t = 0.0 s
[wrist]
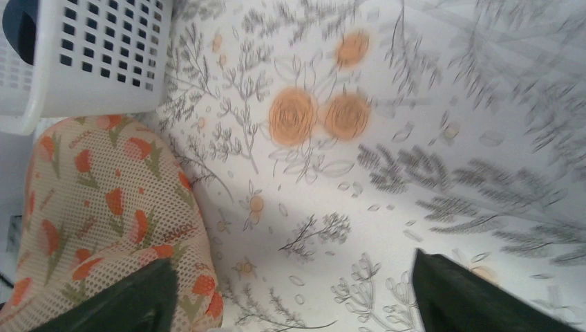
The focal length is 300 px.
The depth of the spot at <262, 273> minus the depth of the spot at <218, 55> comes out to -40 mm.
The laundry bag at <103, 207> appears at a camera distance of 231 mm.
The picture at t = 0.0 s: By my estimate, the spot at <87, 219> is 234 mm from the camera.
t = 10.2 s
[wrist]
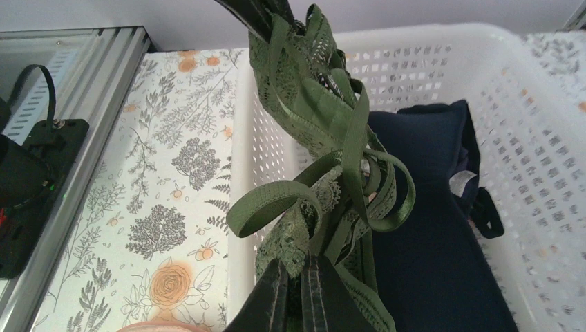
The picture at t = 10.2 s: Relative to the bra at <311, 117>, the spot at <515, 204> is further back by 97 mm.
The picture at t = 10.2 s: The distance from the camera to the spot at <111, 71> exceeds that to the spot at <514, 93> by 183 mm.
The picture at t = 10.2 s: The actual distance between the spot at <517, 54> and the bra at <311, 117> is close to 232 mm.
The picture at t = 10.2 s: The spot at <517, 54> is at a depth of 267 mm.
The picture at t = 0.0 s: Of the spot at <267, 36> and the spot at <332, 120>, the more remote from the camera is the spot at <267, 36>.
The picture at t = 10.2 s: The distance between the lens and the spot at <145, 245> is 305 mm.
